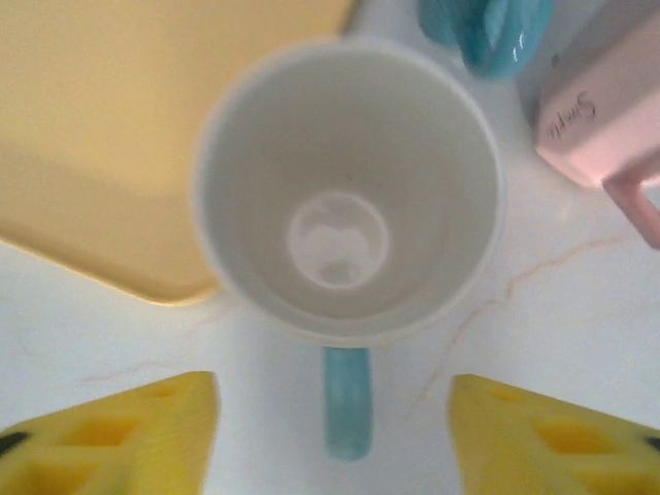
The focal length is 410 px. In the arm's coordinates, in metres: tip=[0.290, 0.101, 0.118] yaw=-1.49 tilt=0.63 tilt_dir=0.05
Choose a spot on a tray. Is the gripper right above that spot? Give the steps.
Tray: pixel (110, 85)
Spot straight below the gripper: (327, 350)
Gap right in the image ~ -0.118 m
Gap up in the image ~ 0.138 m
Image right, in the arm's axes = (cos(yaw), sin(yaw)) = (cos(-1.49), sin(-1.49)) = (0.081, -0.997)
Image up, in the arm's axes = (-sin(yaw), cos(yaw)) = (0.997, 0.081)
Move = gap right * image right + gap up * image up = -0.118 * (0.081, -0.997) + 0.138 * (0.997, 0.081) = (0.128, 0.129) m
Target = tip + move = (0.290, 0.101) + (0.128, 0.129) = (0.418, 0.230) m
Distance to move = sqrt(0.128**2 + 0.129**2) = 0.182 m
Lined up (within 0.02 m)? 0.182 >= 0.02, so no
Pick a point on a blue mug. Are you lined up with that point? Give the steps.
Blue mug: pixel (498, 35)
Spot straight below the gripper: (327, 350)
Gap right in the image ~ 0.059 m
Gap up in the image ~ 0.117 m
Image right, in the arm's axes = (cos(yaw), sin(yaw)) = (cos(-1.49), sin(-1.49)) = (0.081, -0.997)
Image up, in the arm's axes = (-sin(yaw), cos(yaw)) = (0.997, 0.081)
Move = gap right * image right + gap up * image up = 0.059 * (0.081, -0.997) + 0.117 * (0.997, 0.081) = (0.121, -0.049) m
Target = tip + move = (0.290, 0.101) + (0.121, -0.049) = (0.411, 0.052) m
Distance to move = sqrt(0.121**2 + (-0.049)**2) = 0.131 m
Lined up (within 0.02 m)? 0.131 >= 0.02, so no
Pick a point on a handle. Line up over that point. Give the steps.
Handle: pixel (622, 186)
Spot straight below the gripper: (327, 350)
Gap right in the image ~ 0.126 m
Gap up in the image ~ 0.073 m
Image right, in the arm's axes = (cos(yaw), sin(yaw)) = (cos(-1.49), sin(-1.49)) = (0.081, -0.997)
Image up, in the arm's axes = (-sin(yaw), cos(yaw)) = (0.997, 0.081)
Move = gap right * image right + gap up * image up = 0.126 * (0.081, -0.997) + 0.073 * (0.997, 0.081) = (0.083, -0.120) m
Target = tip + move = (0.290, 0.101) + (0.083, -0.120) = (0.373, -0.019) m
Distance to move = sqrt(0.083**2 + (-0.120)**2) = 0.146 m
Already lined up (within 0.02 m)? 0.146 >= 0.02, so no
